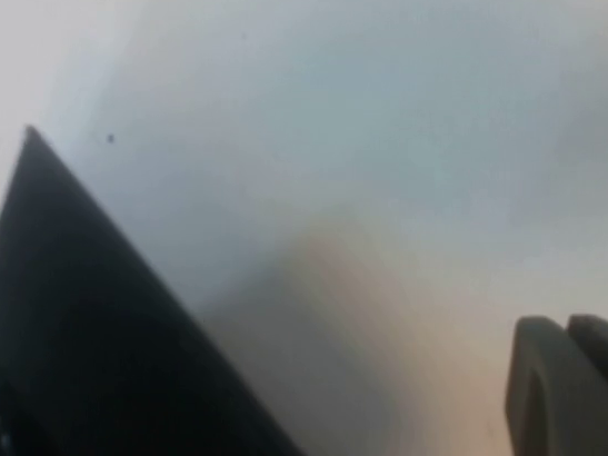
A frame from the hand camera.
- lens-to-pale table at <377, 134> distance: 0.189 m.
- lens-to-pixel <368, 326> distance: 0.184 m.
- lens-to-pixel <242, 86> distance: 0.212 m.
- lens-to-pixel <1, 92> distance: 0.264 m.
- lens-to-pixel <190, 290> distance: 0.213 m.
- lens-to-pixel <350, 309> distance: 0.187 m.
